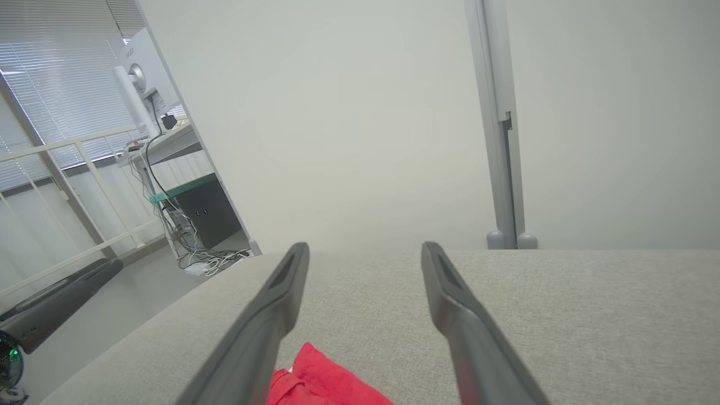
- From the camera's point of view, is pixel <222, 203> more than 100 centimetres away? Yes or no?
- Yes
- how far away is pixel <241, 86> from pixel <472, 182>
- About 74.0 centimetres
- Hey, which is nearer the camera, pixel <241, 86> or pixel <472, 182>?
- Pixel <472, 182>
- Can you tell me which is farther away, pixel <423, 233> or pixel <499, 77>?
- Pixel <423, 233>
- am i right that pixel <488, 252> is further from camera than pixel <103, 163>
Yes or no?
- No
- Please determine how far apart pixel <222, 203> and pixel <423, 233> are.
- About 195.5 centimetres
